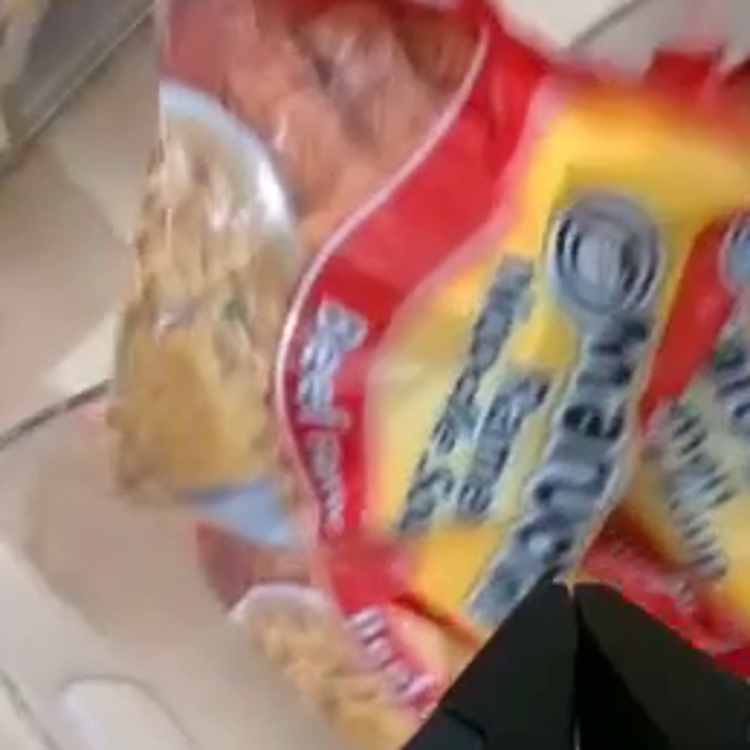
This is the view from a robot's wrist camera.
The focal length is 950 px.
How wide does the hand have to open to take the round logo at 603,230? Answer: roughly 0.7 inches
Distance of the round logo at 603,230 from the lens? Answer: roughly 5.8 inches
